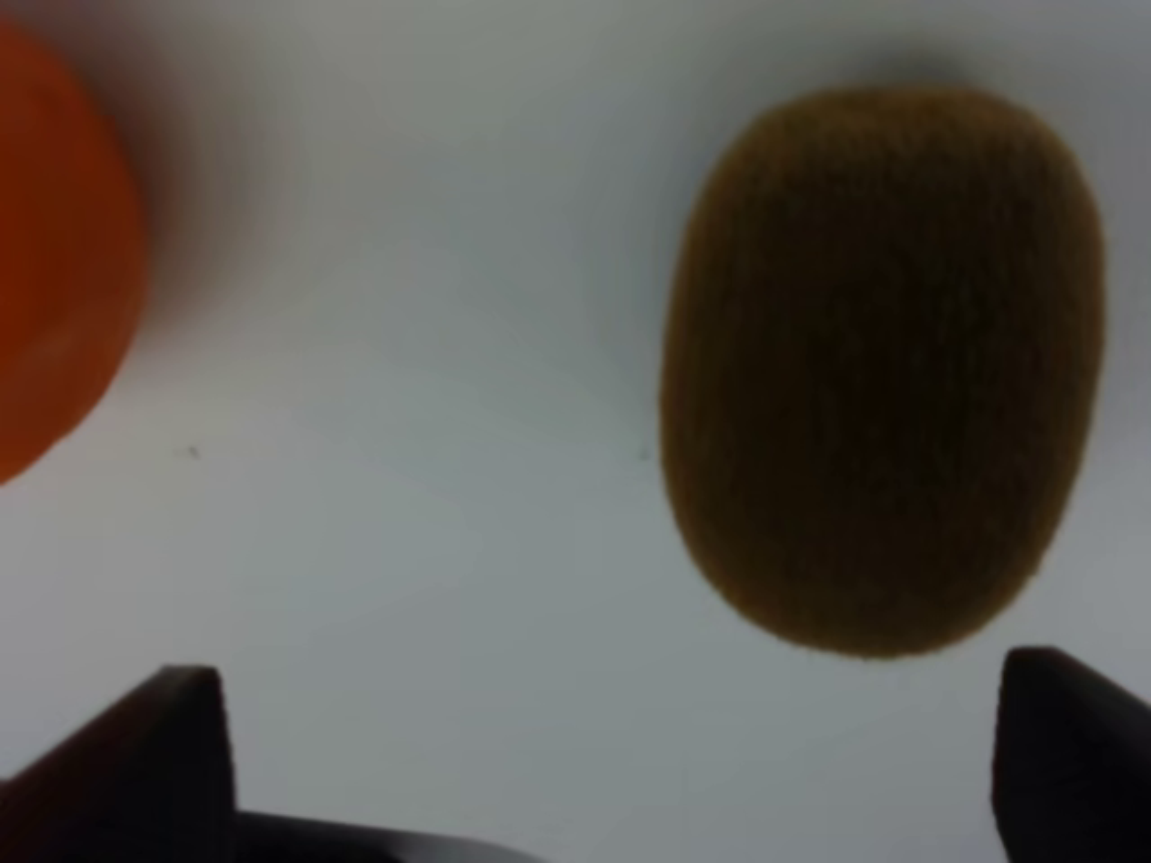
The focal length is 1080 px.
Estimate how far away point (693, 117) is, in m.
0.17
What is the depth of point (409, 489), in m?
0.20
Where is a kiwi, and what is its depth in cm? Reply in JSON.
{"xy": [883, 358], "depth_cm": 13.2}
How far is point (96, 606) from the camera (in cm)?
21.9
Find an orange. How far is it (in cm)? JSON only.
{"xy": [45, 270], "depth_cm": 13.7}
